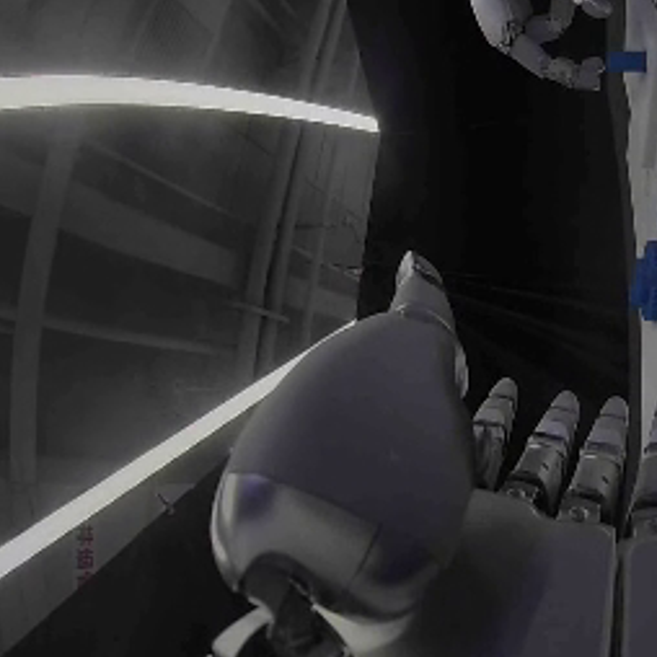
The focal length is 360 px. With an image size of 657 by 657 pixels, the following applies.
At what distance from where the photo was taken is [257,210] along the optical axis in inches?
105.49

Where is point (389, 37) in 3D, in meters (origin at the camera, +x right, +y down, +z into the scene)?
(0.231, -1.095, 1.392)

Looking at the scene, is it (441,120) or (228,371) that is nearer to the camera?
(441,120)

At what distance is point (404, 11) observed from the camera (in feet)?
4.12

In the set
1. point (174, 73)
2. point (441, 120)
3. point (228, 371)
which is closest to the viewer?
point (441, 120)

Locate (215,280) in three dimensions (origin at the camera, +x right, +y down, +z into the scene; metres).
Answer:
(-0.829, -0.263, 2.528)

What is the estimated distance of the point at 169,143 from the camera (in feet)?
6.82

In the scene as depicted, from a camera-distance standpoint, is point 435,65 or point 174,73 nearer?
point 435,65

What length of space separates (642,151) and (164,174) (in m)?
2.43

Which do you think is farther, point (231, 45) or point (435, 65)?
point (231, 45)

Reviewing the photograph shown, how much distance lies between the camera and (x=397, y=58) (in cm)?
144.6

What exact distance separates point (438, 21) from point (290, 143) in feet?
5.09

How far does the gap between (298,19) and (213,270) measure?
71.93 inches

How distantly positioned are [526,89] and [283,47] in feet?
7.06

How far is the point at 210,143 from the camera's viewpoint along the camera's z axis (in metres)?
2.29

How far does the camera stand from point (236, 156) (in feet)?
8.04

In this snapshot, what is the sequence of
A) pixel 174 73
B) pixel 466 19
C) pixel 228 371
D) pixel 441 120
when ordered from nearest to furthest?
pixel 466 19, pixel 441 120, pixel 174 73, pixel 228 371

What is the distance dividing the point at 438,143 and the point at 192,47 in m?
1.76

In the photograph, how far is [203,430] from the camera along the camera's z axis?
1644mm

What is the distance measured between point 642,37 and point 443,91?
57.26 inches

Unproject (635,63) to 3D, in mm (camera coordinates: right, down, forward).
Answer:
(243, -177, 173)

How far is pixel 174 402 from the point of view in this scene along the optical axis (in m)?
2.42

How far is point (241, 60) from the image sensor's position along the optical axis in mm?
2312
